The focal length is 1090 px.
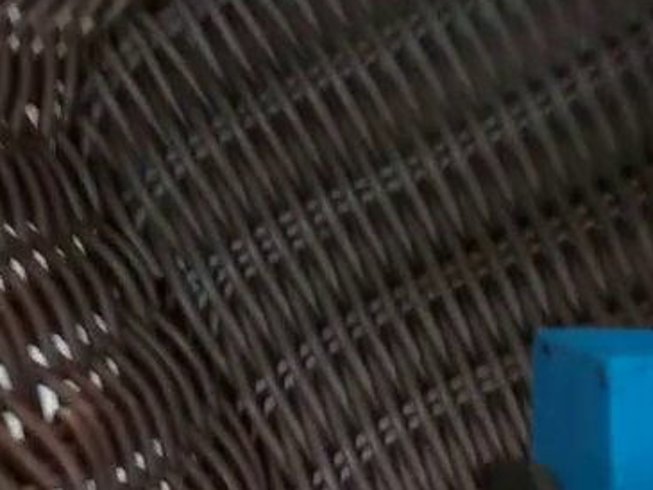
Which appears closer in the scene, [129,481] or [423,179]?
[129,481]

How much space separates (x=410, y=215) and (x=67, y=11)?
7.8 cm

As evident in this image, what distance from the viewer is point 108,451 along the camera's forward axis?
0.626 feet

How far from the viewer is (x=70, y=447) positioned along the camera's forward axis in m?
0.184

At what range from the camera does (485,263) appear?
0.707ft

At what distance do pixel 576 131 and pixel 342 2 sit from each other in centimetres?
5.3

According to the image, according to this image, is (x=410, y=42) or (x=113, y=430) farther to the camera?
(x=410, y=42)

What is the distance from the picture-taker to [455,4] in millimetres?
216

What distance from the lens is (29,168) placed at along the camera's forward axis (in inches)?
8.27

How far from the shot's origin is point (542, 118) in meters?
0.215

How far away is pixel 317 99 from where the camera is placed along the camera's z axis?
0.218m

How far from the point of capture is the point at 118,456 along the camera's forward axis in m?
0.193

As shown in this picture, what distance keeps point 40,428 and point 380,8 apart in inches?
4.06

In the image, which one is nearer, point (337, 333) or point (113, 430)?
point (113, 430)

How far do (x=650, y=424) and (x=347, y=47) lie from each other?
14.1 centimetres

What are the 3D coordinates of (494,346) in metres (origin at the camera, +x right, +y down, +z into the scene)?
(0.033, 0.020, 0.215)

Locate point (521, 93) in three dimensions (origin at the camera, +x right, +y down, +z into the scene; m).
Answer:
(0.039, -0.030, 0.215)

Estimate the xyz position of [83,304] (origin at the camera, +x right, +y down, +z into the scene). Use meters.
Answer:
(-0.045, 0.011, 0.204)

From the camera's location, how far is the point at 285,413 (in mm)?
218

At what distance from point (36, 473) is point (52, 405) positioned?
1.7cm

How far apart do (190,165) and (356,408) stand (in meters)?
0.059
